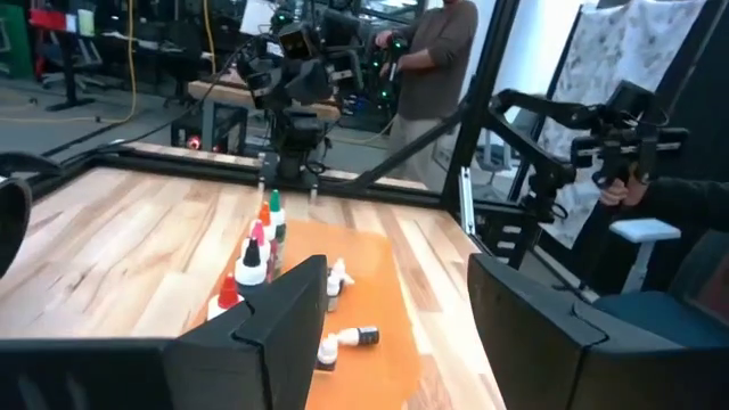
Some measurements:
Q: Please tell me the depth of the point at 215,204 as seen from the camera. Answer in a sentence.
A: I'd estimate 2.1 ft.
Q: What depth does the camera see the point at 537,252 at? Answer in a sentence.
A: The camera is 9.9 ft from the point at 537,252.
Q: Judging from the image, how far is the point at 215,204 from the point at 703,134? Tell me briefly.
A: approx 7.6 ft
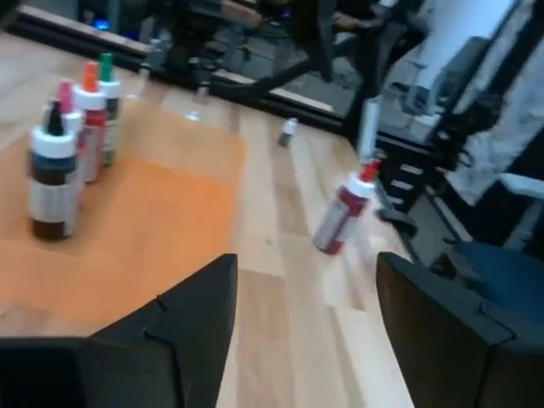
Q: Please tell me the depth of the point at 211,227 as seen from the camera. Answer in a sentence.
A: I'd estimate 1.3 ft.
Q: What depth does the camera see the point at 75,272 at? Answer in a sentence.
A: The camera is 0.8 ft from the point at 75,272.
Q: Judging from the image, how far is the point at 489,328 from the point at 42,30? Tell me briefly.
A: approx 2.6 ft
